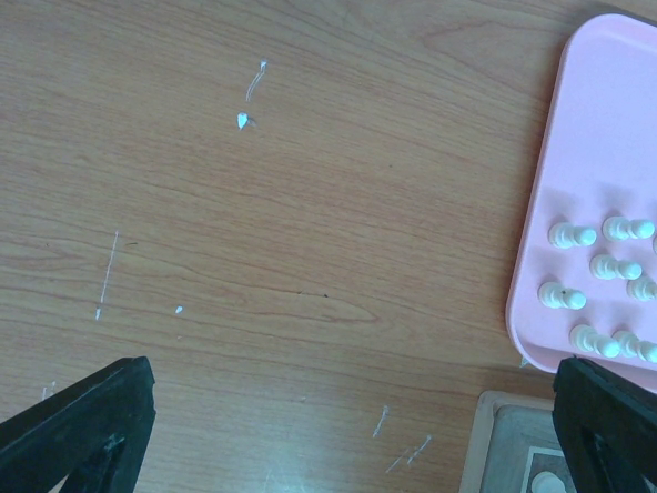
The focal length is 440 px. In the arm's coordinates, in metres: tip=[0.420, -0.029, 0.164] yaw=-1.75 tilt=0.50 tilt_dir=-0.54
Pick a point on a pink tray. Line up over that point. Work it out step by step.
Pink tray: pixel (622, 127)
Going straight down, the gripper lands at: (303, 299)
Error right in the image ≈ 0.201 m
Error up in the image ≈ 0.103 m
Image right, in the arm's axes = (cos(yaw), sin(yaw)) = (cos(-1.75), sin(-1.75)) = (-0.178, -0.984)
Image up, in the arm's axes = (-sin(yaw), cos(yaw)) = (0.984, -0.178)
Move = error right * image right + error up * image up = 0.201 * (-0.178, -0.984) + 0.103 * (0.984, -0.178) = (0.066, -0.216) m
Target = tip + move = (0.420, -0.029) + (0.066, -0.216) = (0.486, -0.245) m
Distance to move = sqrt(0.066^2 + (-0.216)^2) = 0.226 m
Already lined up (within 0.02 m)? 0.226 >= 0.02, so no
